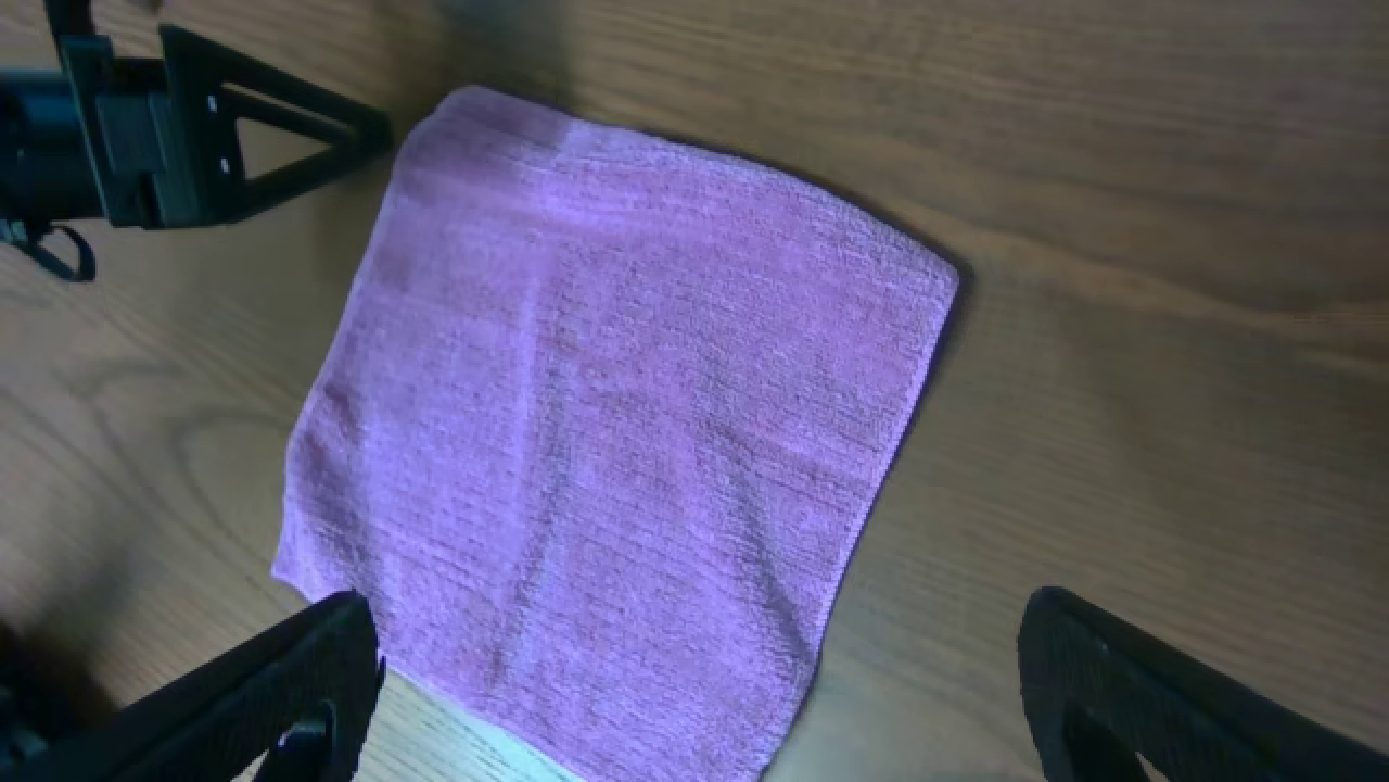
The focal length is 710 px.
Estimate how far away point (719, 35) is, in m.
0.349
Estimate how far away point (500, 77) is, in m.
0.387
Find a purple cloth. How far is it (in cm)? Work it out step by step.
Pixel: (615, 392)
Opposite edges: (490, 720), (704, 151)
Apparent size = sqrt((704 - 490)^2 + (720 - 151)^2) = 608 px
Physical size: about 28.4 cm
Distance = focal length * physical size / apparent size = 710 * 28.4 / 608 = 33.2 cm
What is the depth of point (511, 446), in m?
0.344
